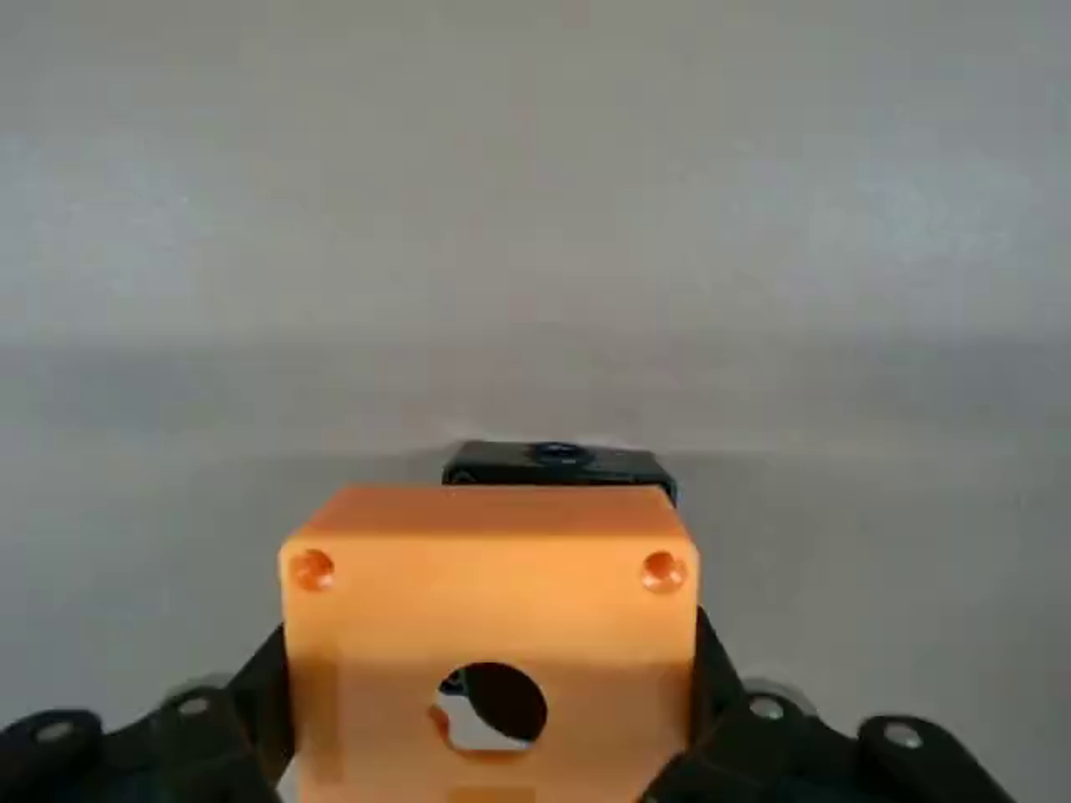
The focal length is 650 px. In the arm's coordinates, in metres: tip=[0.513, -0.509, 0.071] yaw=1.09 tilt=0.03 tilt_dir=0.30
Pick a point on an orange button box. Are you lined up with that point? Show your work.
Orange button box: at (491, 626)
Where the gripper would land: (514, 524)
Offset right in the picture ≈ 0.000 m
Offset up in the picture ≈ 0.018 m (measured parallel to the ground, though from here the point appears below the landing spot)
Picture right, in the arm's axes = (cos(yaw), sin(yaw)) = (cos(1.09), sin(1.09)) = (0.462, 0.887)
Picture up, in the arm's axes = (-sin(yaw), cos(yaw)) = (-0.887, 0.462)
Move = offset right × picture right + offset up × picture up = 0.000 × (0.462, 0.887) + 0.018 × (-0.887, 0.462) = (-0.016, 0.008) m
Target = tip + move = (0.513, -0.509) + (-0.016, 0.008) = (0.497, -0.501) m
Length of the move = √((-0.016)² + 0.008²) = 0.018 m
Lined up (within 0.02 m)? 0.018 < 0.02, so yes
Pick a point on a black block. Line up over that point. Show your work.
Black block: at (559, 462)
Where the gripper would land: (514, 524)
Offset right in the picture ≈ 0.016 m
Offset up in the picture ≈ 0.028 m
Picture right, in the arm's axes = (cos(yaw), sin(yaw)) = (cos(1.09), sin(1.09)) = (0.462, 0.887)
Picture up, in the arm's axes = (-sin(yaw), cos(yaw)) = (-0.887, 0.462)
Move = offset right × picture right + offset up × picture up = 0.016 × (0.462, 0.887) + 0.028 × (-0.887, 0.462) = (-0.017, 0.027) m
Target = tip + move = (0.513, -0.509) + (-0.017, 0.027) = (0.496, -0.482) m
Length of the move = √((-0.017)² + 0.027²) = 0.032 m
Lined up before the move (within 0.02 m)? 0.032 ≥ 0.02, so no
